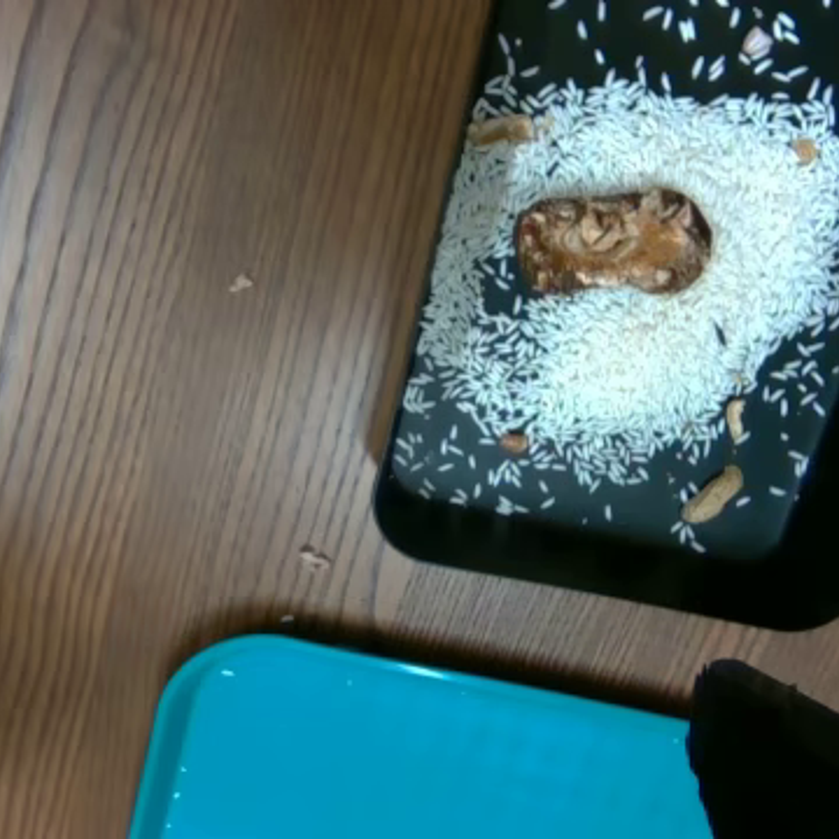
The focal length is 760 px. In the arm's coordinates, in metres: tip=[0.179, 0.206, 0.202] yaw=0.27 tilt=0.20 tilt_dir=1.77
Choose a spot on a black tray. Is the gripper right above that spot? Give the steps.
Black tray: pixel (779, 574)
Going straight down, the gripper lands at: (325, 370)
Gap right in the image ≈ 0.187 m
Gap up in the image ≈ -0.080 m
Image right, in the arm's axes = (cos(yaw), sin(yaw)) = (cos(0.27), sin(0.27)) = (0.964, 0.267)
Image up, in the arm's axes = (-sin(yaw), cos(yaw)) = (-0.267, 0.964)
Move = gap right × image right + gap up × image up = 0.187 × (0.964, 0.267) + (-0.080) × (-0.267, 0.964) = (0.202, -0.027) m
Target = tip + move = (0.179, 0.206) + (0.202, -0.027) = (0.381, 0.179) m
Length of the move = √(0.202² + (-0.027)²) = 0.204 m
Lined up (within 0.02 m)? 0.204 ≥ 0.02, so no
